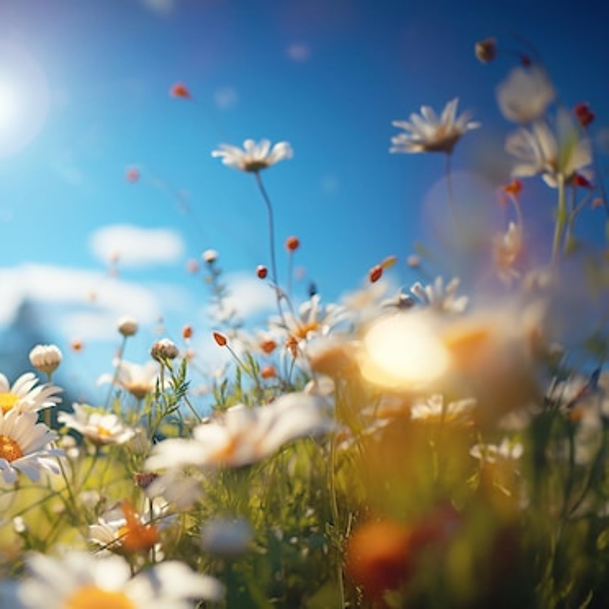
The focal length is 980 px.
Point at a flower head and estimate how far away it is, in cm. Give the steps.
Pixel: (243, 434)
Opposite edges: (144, 465), (323, 410)
Apparent size = √((323 − 144)² + (465 − 410)²) = 187 px
Physical size ≈ 5.1 cm
Depth = focal length × physical size ÷ apparent size = 980 × 5.1 ÷ 187 = 26.7 cm
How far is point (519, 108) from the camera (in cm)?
36.8
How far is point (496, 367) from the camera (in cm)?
26.5
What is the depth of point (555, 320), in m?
0.266
